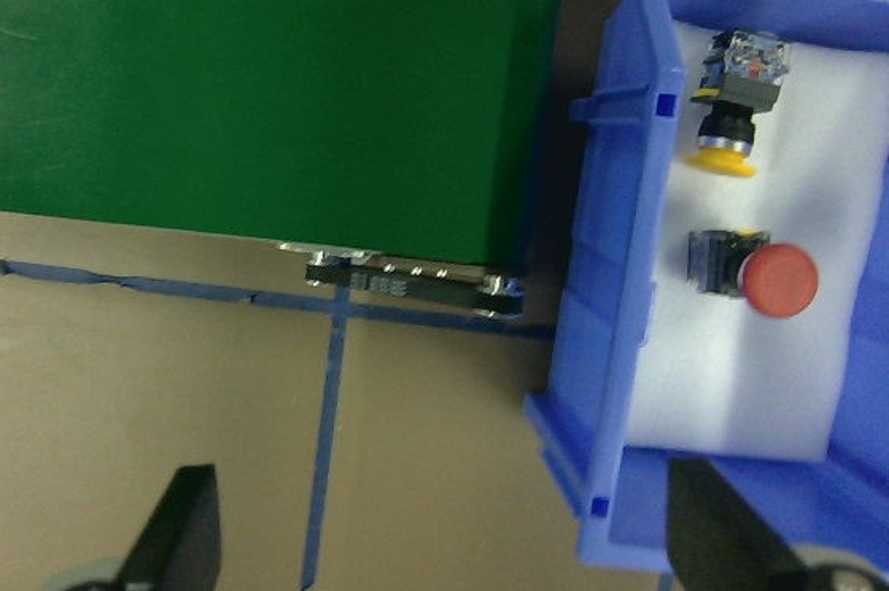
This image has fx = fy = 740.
Teleop check — nudging the hand 9 cm forward, would it still be short of the red-capped button at (x=781, y=274)?
[a] Yes [b] No
Answer: a
For a straight-on approach to the red-capped button at (x=781, y=274), what lateral and vertical repositioning does the gripper need first?
[a] 18.5 cm right, 0.4 cm up [b] 18.5 cm left, 0.4 cm up
Answer: a
